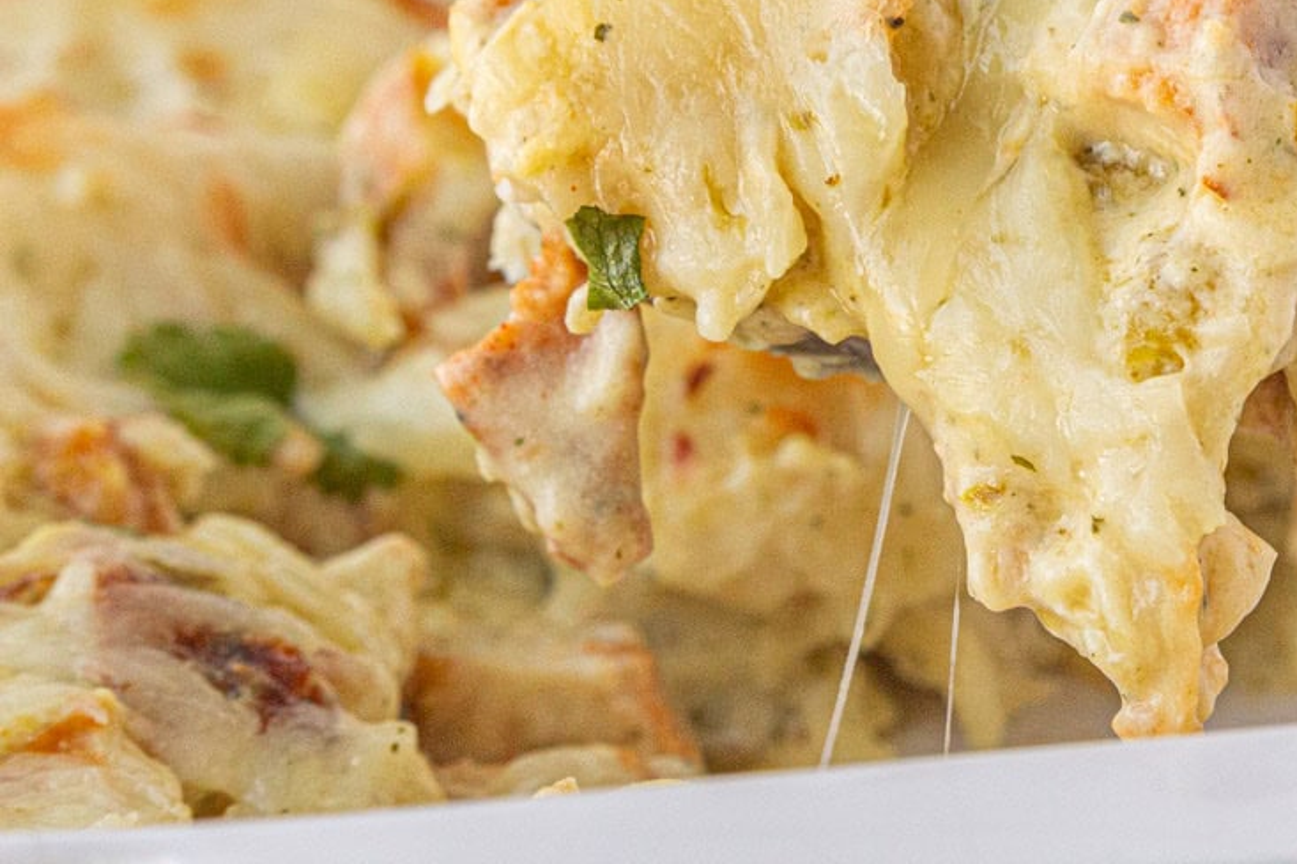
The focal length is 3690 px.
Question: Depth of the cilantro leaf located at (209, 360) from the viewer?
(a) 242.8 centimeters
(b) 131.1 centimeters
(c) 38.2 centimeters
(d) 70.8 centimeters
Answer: (c)

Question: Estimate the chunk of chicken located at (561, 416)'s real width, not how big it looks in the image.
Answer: 1.5 centimeters

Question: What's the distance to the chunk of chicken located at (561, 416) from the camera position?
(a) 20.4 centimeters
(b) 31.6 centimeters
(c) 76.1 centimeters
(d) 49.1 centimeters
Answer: (b)

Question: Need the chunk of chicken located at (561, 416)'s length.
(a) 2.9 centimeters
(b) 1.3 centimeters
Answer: (a)

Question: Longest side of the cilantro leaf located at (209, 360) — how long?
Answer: 1.8 centimeters

